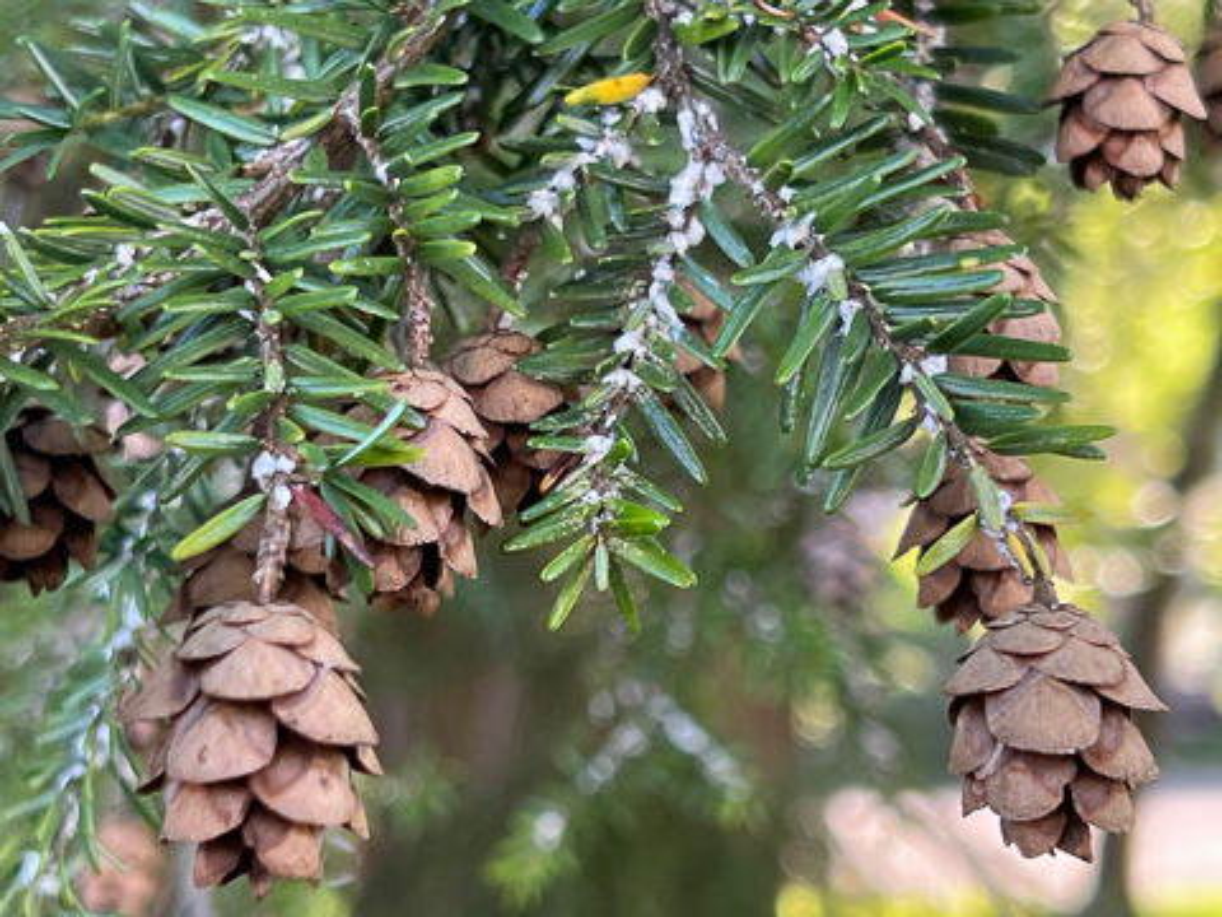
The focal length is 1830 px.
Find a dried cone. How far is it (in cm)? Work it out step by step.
Pixel: (258, 742)
Edge pixels: (255, 604), (260, 895)
Size in pixels = √((260 − 255)² + (895 − 604)²) = 291 px
Actual size ≈ 2.0 cm
Distance from the camera = focal length × actual size / size in pixels = 1830 × 2.0 / 291 = 12.6 cm
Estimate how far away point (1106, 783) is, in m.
0.130
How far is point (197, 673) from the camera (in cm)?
12.9
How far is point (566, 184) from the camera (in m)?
0.150
